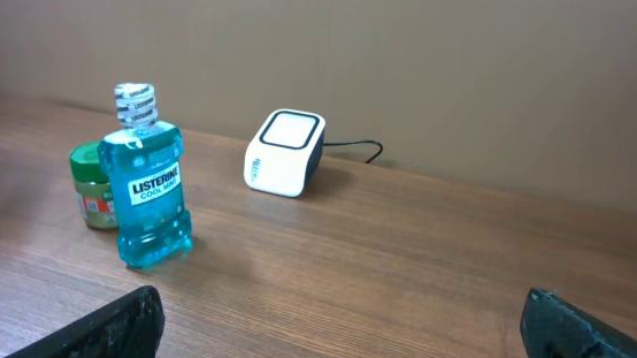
State the distance between the gripper fingertips and the mouthwash bottle. Use centimetres.
Answer:
29.3 cm
Is the green-lidded jar beyond where the jaws end up after a 70 cm advance along their pointing direction?
Answer:
No
Check: the green-lidded jar lies to the left of the end effector?
Answer:
Yes
